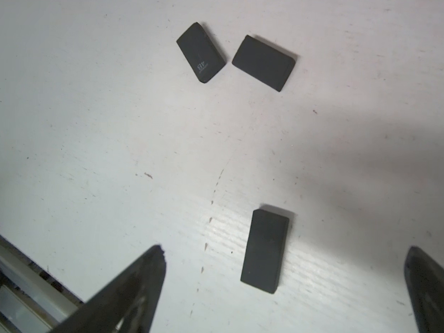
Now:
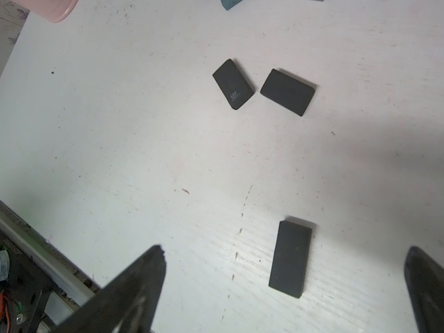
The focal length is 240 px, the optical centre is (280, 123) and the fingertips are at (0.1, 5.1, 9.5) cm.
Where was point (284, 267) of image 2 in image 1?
[257, 261]
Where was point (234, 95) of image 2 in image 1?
[201, 66]
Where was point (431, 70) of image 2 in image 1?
[428, 39]
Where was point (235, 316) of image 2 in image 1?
[204, 311]
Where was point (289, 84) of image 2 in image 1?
[266, 54]
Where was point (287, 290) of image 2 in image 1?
[260, 285]
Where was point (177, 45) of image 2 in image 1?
[135, 5]
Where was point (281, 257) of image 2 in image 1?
[255, 250]
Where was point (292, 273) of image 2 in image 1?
[266, 267]
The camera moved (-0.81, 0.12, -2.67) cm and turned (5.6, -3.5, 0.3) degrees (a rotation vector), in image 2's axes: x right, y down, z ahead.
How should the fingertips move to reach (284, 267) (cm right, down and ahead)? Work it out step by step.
In image 1: (257, 261)
Lens distortion: small
Corrected for the turn = (257, 261) rotated by (-5.6, 3.5, -0.3) degrees = (272, 294)
Shift in y = 294 − 267 = 27 px
Pixels from centre = 294 − 123 = 171 px
Depth = (focal length × move down − pixels from centre × move ahead) ÷ shift = (240 × 0.12 − 171 × (-2.67)) ÷ 27 = (28.8 − (-456.57)) ÷ 27 = 485.37 ÷ 27 = 18.0 cm
Right of the camera ≈ 0.3 cm
Down from the camera ≈ 10.1 cm
Offset = (right, down, depth) − fingertips = (0.3, 10.1, 18.0) − (0.1, 5.1, 9.5) = (0.2, 5.0, 8.5) cm
Between the fingers? no
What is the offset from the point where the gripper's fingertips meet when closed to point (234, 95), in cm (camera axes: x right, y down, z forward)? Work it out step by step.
In image 1: (201, 66)
Lens distortion: small
Corrected for the turn = (201, 66) rotated by (-5.6, 3.5, -0.3) degrees = (218, 91)
Shift in x = 218 − 234 = -16 px
Pixels from centre = 218 − 280 = -62 px
Depth = (focal length × move right − pixels from centre × move ahead) ÷ shift = (240 × (-0.81) − (-62) × (-2.67)) ÷ (-16) = (-194.4 − 165.54) ÷ (-16) = -359.94 ÷ (-16) = 22.5 cm
Right of the camera ≈ -4.3 cm
Down from the camera ≈ -2.4 cm
Offset = (right, down, depth) − fingertips = (-4.3, -2.4, 22.5) − (0.1, 5.1, 9.5) = (-4.4, -7.5, 13.0) cm
Between the fingers? no
